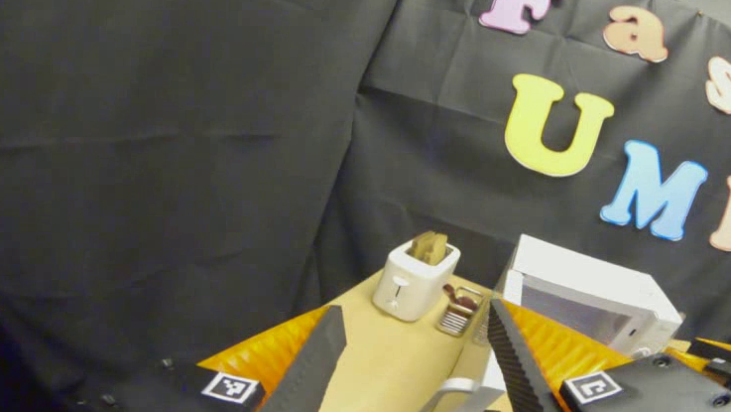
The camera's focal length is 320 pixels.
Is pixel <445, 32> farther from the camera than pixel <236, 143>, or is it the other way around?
Of pixel <445, 32> and pixel <236, 143>, the more remote from the camera is pixel <445, 32>.
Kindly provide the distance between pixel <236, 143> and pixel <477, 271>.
Pixel <236, 143> and pixel <477, 271> sit about 880 millimeters from each other.
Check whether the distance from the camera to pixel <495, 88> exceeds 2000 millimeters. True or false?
false
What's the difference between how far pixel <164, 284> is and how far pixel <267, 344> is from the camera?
Compared with pixel <267, 344>, pixel <164, 284> is farther from the lens by 608 millimeters.
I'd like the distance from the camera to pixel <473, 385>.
From the viewpoint of this photo, pixel <473, 385> is 300 millimeters away.
